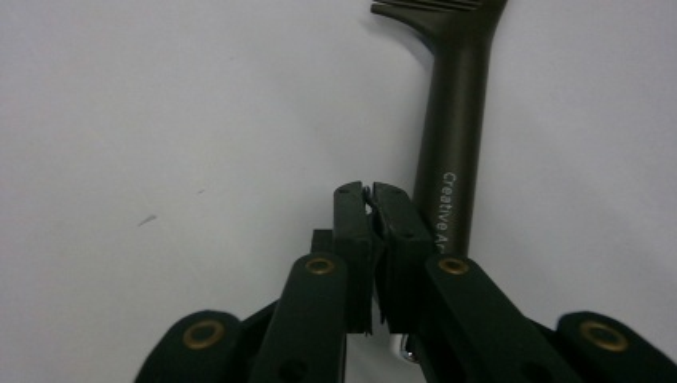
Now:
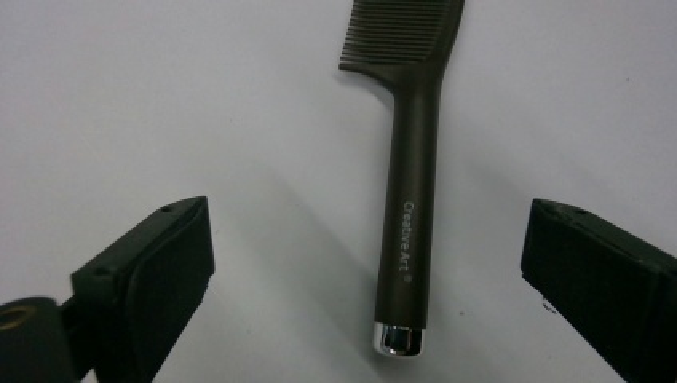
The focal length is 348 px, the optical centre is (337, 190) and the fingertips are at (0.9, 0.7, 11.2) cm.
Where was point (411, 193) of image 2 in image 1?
[452, 163]
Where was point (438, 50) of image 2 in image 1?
[491, 1]
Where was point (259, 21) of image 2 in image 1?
out of view
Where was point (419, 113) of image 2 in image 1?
[465, 69]
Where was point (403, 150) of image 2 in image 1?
[443, 111]
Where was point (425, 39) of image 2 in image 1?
out of view
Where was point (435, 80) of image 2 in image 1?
[485, 32]
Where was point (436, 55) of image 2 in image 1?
[489, 4]
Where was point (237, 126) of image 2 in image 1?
[236, 66]
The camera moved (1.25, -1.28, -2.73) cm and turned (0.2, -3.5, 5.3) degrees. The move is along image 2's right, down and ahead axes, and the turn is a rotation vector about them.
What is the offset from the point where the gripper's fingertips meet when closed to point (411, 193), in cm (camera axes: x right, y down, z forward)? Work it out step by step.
Match in image 1: (452, 163)
Lens distortion: small
Without the rotation = (452, 163) rotated by (-0.2, 3.5, -5.3) degrees = (473, 152)
Disparity in x = 473 - 411 = 62 px
Pixels from centre = 473 - 337 = 136 px
Depth = (focal length * move right - pixels from centre * move ahead) / disparity = (348 * 1.25 - 136 * (-2.73)) / 62 = (435 - (-371.28)) / 62 = 806.28 / 62 = 13.0 cm
Right of the camera = (x - centre x) * depth / focal length = (411 - 337) * 13.0 / 348 = 2.8 cm
Down from the camera = (y - centre y) * depth / focal length = (193 - 190) * 13.0 / 348 = 0.1 cm
Offset = (right, down, depth) - fingertips = (2.8, 0.1, 13.0) - (0.9, 0.7, 11.2) = (1.9, -0.6, 1.8) cm
Would the fingertips close on that exact spot? no
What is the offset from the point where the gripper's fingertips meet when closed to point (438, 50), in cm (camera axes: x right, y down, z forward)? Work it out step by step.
Match in image 1: (491, 1)
Lens distortion: small
Without the rotation = (491, 1) rotated by (-0.2, 3.5, -5.3) degrees = (498, -17)
Disparity in y = -17 - 50 = -67 px
Pixels from centre = -17 - 190 = -207 px
Depth = (focal length * move down - pixels from centre * move ahead) / disparity = (348 * (-1.28) - (-207) * (-2.73)) / (-67) = (-445.44 - 565.11) / (-67) = -1010.55 / (-67) = 15.1 cm
Right of the camera = (x - centre x) * depth / focal length = (438 - 337) * 15.1 / 348 = 4.4 cm
Down from the camera = (y - centre y) * depth / focal length = (50 - 190) * 15.1 / 348 = -6.1 cm
Offset = (right, down, depth) - fingertips = (4.4, -6.1, 15.1) - (0.9, 0.7, 11.2) = (3.5, -6.8, 3.9) cm
Would the fingertips close on that exact spot? no
